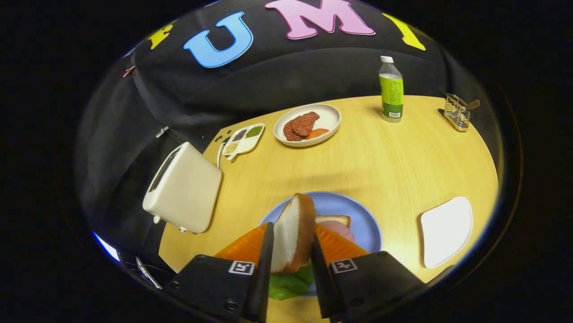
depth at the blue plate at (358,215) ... 8 inches
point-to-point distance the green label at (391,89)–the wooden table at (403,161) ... 8 inches
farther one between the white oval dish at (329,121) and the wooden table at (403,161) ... The white oval dish
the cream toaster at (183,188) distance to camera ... 10 inches
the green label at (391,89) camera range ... 9 inches
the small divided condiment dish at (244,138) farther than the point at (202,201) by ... 8 inches
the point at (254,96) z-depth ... 22 inches
